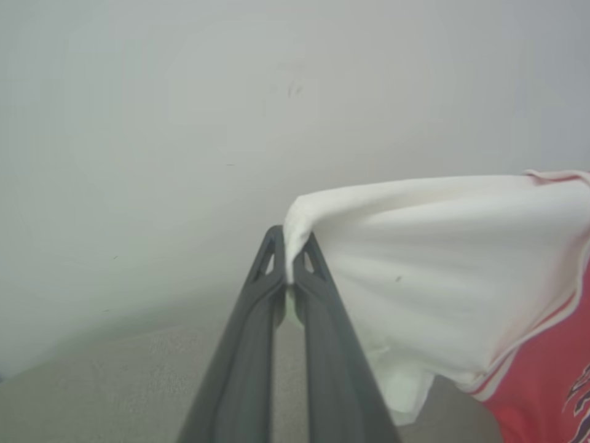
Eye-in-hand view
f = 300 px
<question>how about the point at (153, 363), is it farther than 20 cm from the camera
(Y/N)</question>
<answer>Y</answer>
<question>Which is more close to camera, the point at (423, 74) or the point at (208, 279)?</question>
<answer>point at (423, 74)</answer>
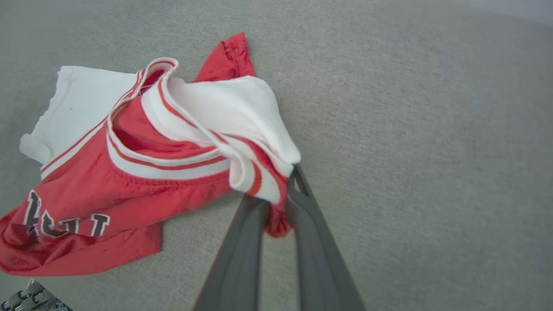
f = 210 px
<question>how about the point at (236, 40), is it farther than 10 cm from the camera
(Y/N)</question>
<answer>Y</answer>
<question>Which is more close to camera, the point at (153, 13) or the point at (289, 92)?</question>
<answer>point at (289, 92)</answer>
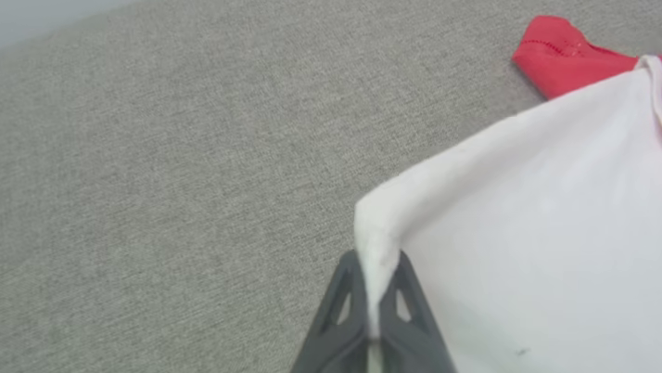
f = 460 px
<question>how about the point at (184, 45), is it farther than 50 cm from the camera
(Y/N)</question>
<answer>N</answer>
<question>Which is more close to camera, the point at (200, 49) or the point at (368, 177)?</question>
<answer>point at (368, 177)</answer>
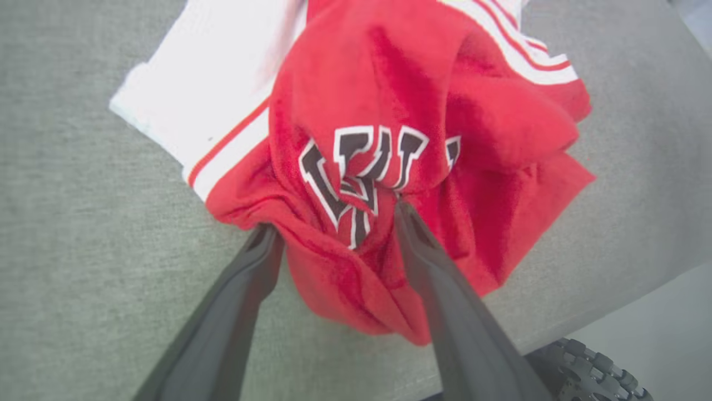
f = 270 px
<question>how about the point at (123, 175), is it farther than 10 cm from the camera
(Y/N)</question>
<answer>Y</answer>
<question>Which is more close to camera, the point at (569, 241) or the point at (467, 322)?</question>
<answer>point at (467, 322)</answer>
